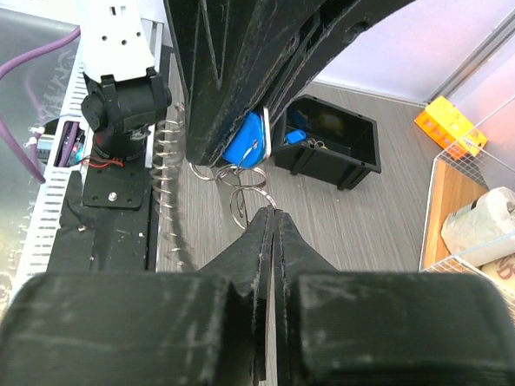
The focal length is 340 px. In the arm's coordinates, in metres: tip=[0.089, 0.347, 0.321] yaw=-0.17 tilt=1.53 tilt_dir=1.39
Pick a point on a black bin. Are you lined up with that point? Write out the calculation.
Black bin: pixel (340, 168)
Where the gripper would land if lowered vertically: (182, 348)
Error right in the image ≈ 0.198 m
Error up in the image ≈ 0.272 m
Image right, in the arm's axes = (cos(yaw), sin(yaw)) = (cos(-0.17), sin(-0.17)) = (0.986, -0.169)
Image up, in the arm's axes = (-sin(yaw), cos(yaw)) = (0.169, 0.986)
Move = error right × image right + error up × image up = 0.198 × (0.986, -0.169) + 0.272 × (0.169, 0.986) = (0.241, 0.235) m
New position = tip + move = (0.089, 0.347) + (0.241, 0.235) = (0.330, 0.582) m
Length of the move = √(0.241² + 0.235²) = 0.337 m
Lined up (within 0.02 m)? 0.337 ≥ 0.02, so no
